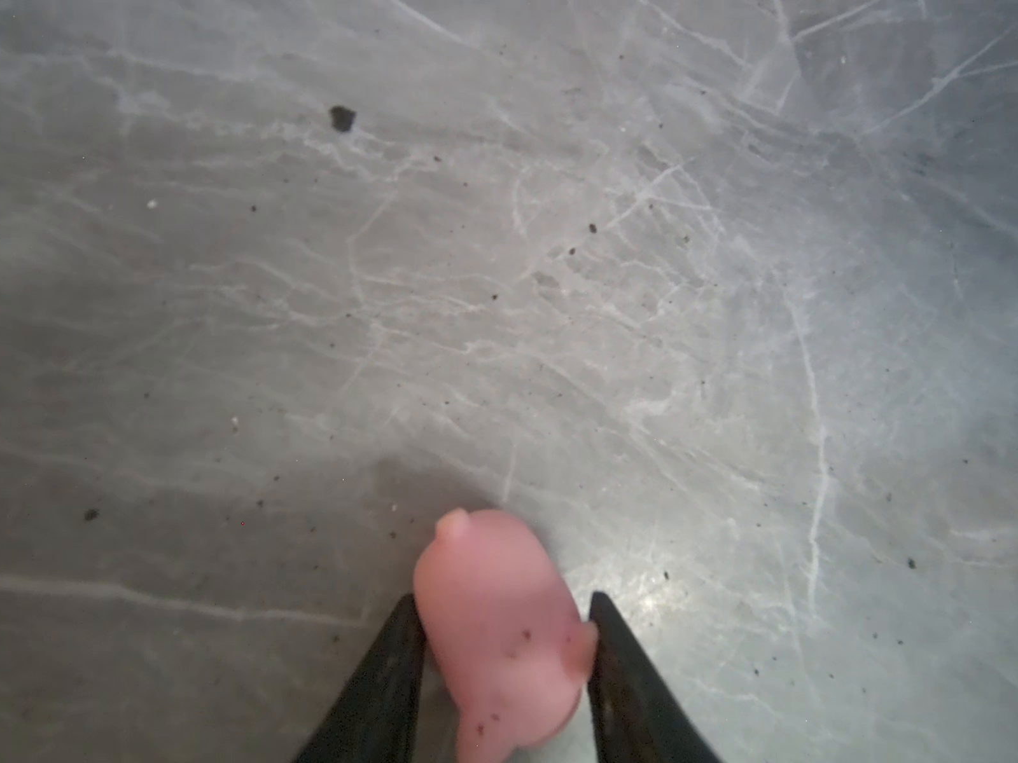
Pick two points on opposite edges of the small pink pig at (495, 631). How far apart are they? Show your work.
True size ≈ 2.9 cm
Edges: (432, 648), (577, 610)
Size in pixels = √((577 − 432)² + (648 − 610)²) = 150 px
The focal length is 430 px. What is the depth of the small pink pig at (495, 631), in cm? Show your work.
Distance = focal length × true size ÷ size in pixels = 430 × 2.9 ÷ 150 = 8.3 cm
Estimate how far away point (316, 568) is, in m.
0.099
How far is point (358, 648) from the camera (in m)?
0.099
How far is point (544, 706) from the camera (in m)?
0.078
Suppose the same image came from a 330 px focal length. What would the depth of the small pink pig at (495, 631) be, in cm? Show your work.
Distance = focal length × true size ÷ size in pixels = 330 × 2.9 ÷ 150 = 6.4 cm
